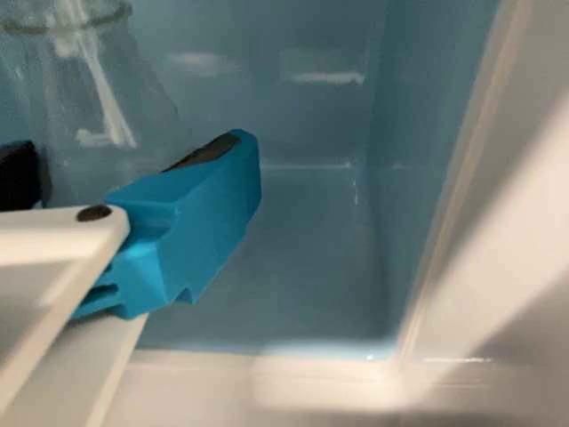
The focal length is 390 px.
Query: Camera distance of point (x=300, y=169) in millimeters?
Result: 213 mm.
